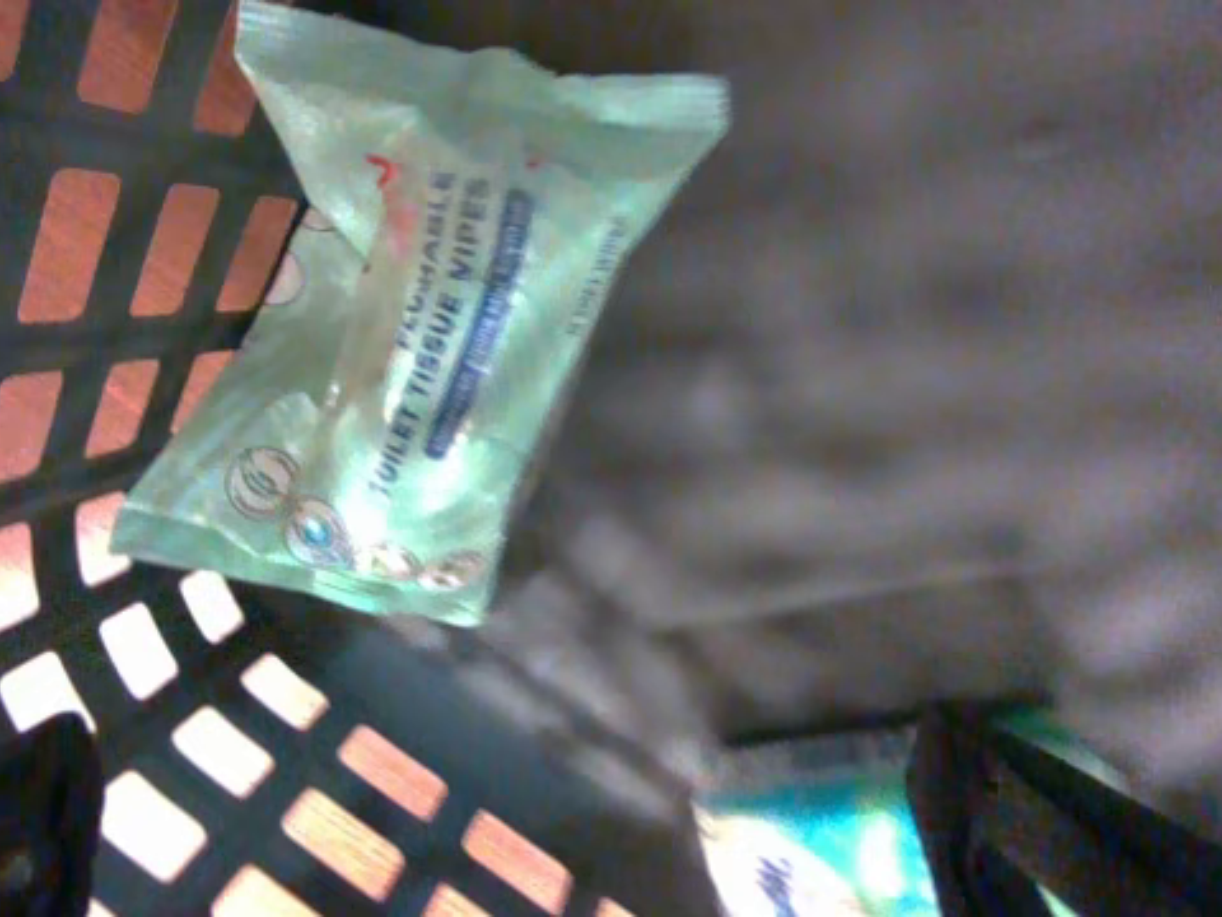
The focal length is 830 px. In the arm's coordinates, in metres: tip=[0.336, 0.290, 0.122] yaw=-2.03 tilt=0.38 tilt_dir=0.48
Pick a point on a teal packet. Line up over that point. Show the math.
Teal packet: at (495, 169)
Where the gripper would land: (652, 498)
Offset right in the picture ≈ -0.021 m
Offset up in the picture ≈ 0.070 m
Picture right, in the arm's axes = (cos(yaw), sin(yaw)) = (cos(-2.03), sin(-2.03)) = (-0.443, -0.896)
Picture up, in the arm's axes = (-sin(yaw), cos(yaw)) = (0.896, -0.443)
Move = offset right · picture right + offset up · picture up = -0.021 · (-0.443, -0.896) + 0.070 · (0.896, -0.443) = (0.072, -0.012) m
Goal = tip + move = (0.336, 0.290) + (0.072, -0.012) = (0.408, 0.278) m
Distance to move = √(0.072² + (-0.012)²) = 0.073 m
Lined up before moving (within 0.02 m)? 0.073 ≥ 0.02, so no
